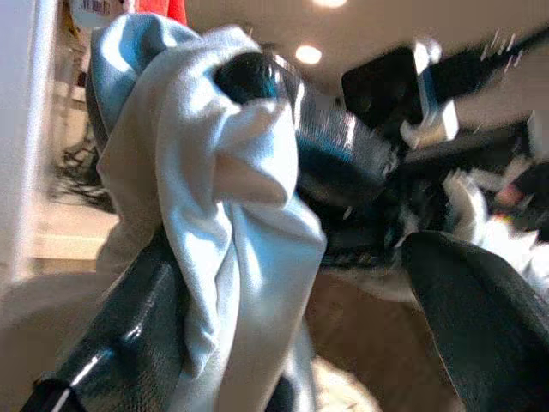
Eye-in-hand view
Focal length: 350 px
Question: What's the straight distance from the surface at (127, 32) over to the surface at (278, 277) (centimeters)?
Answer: approximately 7.9 cm

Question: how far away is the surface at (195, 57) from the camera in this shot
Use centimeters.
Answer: approximately 8.3 cm

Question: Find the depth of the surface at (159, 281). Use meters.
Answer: approximately 0.064 m

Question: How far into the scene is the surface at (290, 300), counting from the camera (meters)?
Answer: approximately 0.097 m

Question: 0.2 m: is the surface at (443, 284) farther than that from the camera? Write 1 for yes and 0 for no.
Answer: 0

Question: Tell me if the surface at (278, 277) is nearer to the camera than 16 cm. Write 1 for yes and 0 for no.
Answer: 1

